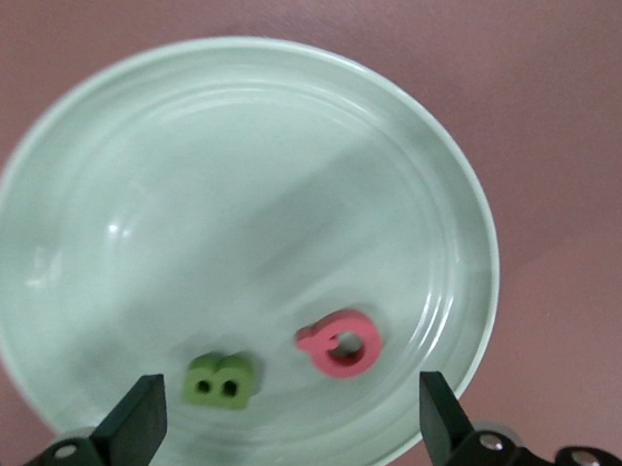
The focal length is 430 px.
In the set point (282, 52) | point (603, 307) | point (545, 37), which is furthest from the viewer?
point (603, 307)

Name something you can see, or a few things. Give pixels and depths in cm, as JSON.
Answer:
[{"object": "pale green plate", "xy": [239, 178], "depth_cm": 17.6}]

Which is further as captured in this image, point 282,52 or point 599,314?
point 599,314

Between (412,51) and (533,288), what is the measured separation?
12.4cm

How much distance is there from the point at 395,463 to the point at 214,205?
0.552 feet

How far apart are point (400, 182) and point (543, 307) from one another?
0.100 meters

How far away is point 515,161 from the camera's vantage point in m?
0.183

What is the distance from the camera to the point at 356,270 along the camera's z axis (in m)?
0.192

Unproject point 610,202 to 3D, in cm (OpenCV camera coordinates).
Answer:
(13.6, -1.4, 19.1)

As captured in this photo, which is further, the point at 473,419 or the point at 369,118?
the point at 473,419

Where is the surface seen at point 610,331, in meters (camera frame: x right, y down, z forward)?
(0.150, 0.050, 0.212)

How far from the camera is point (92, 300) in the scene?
0.618ft

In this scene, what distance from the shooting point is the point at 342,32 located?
0.164 metres

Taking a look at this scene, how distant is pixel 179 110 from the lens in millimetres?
163

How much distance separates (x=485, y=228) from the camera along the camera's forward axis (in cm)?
16.3

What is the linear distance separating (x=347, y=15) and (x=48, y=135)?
0.116 metres

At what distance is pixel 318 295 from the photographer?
19.5 cm

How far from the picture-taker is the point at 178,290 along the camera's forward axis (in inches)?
7.53
